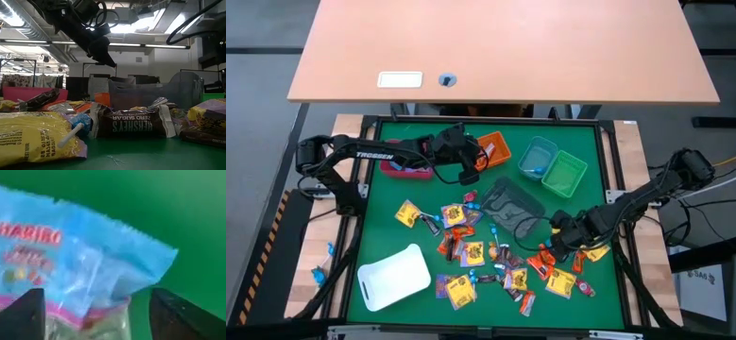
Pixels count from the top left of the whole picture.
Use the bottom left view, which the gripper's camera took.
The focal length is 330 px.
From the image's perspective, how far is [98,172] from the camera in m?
0.128

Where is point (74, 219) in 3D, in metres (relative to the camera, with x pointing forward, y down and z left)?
(0.121, -0.013, 0.014)

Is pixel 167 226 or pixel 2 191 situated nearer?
pixel 2 191

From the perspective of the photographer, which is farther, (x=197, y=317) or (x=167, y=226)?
(x=167, y=226)

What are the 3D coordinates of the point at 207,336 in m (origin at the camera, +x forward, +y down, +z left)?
(0.078, 0.018, -0.021)

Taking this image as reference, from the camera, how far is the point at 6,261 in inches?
4.84

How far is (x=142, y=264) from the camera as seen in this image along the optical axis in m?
0.127

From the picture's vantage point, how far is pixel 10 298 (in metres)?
0.127

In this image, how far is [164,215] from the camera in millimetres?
133

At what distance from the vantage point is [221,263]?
13.8 cm

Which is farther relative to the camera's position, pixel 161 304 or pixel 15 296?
pixel 15 296

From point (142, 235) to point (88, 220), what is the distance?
20mm

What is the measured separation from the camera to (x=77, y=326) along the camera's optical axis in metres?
0.133

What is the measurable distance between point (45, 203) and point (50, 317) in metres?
0.046

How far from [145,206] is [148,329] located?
51mm

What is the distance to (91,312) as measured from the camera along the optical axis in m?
0.131

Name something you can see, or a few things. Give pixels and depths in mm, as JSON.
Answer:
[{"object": "light blue Haribo packet", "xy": [65, 285], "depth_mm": 127}]

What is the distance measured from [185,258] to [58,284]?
2.01 inches
